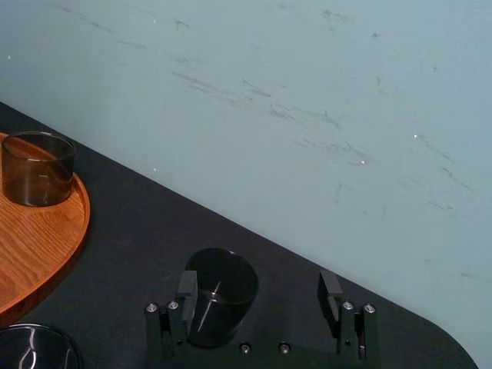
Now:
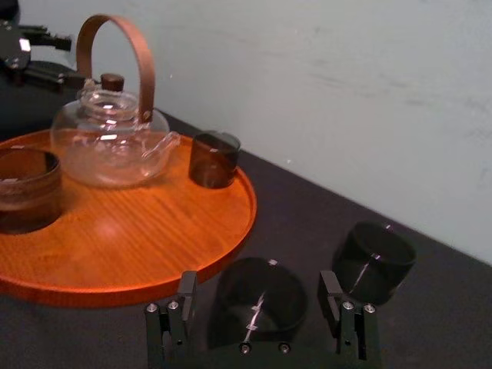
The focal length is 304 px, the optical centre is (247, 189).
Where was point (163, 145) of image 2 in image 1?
out of view
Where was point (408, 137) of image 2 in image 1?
[272, 150]
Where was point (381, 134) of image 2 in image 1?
[247, 145]
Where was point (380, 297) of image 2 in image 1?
[219, 338]
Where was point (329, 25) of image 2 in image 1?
[190, 20]
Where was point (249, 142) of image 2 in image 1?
[109, 145]
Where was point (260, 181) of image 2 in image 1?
[110, 194]
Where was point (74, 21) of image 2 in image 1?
out of view
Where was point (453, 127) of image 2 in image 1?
[312, 142]
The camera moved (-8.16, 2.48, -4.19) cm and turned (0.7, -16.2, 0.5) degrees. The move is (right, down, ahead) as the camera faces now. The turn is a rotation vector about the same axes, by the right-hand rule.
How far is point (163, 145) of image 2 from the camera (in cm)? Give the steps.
Match in image 1: out of view, so can't triangulate
Depth by eye ≈ 34.6 cm
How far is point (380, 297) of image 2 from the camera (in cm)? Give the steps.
Match in image 1: (219, 338)
Lens distortion: small
With the camera's turn undone = (219, 338) rotated by (-0.7, 16.2, -0.5) degrees = (307, 345)
Parallax in x = 307 - 380 = -73 px
Pixels from centre = 307 - 247 = 60 px
Depth = (focal length * move right - pixels from centre * move ahead) / parallax = (304 * (-8.16) - 60 * (-4.19)) / (-73) = (-2480.64 - (-251.4)) / (-73) = -2229.24 / (-73) = 30.5 cm
